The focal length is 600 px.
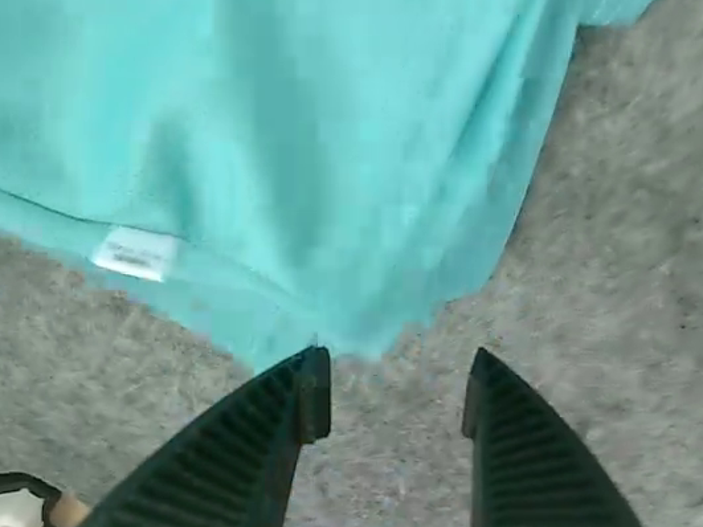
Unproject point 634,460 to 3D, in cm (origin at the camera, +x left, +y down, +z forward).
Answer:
(-11.5, 8.0, 23.8)

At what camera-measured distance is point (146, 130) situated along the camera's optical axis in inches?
7.10

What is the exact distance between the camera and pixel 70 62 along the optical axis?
6.98 inches

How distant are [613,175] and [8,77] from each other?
186 millimetres

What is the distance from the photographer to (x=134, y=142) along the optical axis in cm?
18.2

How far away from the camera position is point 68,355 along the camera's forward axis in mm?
226

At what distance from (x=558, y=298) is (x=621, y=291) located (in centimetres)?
2.2

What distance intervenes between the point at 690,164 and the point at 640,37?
0.04 metres

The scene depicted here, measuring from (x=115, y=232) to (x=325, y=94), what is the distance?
81 millimetres

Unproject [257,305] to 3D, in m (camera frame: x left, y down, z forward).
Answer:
(0.033, 0.015, 0.209)

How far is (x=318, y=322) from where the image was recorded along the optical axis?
0.678 ft

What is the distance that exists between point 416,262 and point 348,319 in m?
0.03

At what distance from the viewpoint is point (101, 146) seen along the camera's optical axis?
0.608ft

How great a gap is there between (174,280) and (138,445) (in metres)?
0.08

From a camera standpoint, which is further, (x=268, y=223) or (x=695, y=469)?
(x=695, y=469)

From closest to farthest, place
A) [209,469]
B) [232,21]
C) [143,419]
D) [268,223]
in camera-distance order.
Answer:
[209,469], [232,21], [268,223], [143,419]

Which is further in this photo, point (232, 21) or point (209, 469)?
point (232, 21)

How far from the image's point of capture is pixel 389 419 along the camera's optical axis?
0.23m

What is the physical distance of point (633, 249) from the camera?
0.20 metres

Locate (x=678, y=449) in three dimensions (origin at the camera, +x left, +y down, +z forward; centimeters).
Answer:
(-13.1, 7.5, 23.5)

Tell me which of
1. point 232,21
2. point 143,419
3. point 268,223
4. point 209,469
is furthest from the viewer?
point 143,419

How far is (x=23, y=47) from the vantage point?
0.577 feet

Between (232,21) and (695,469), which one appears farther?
(695,469)
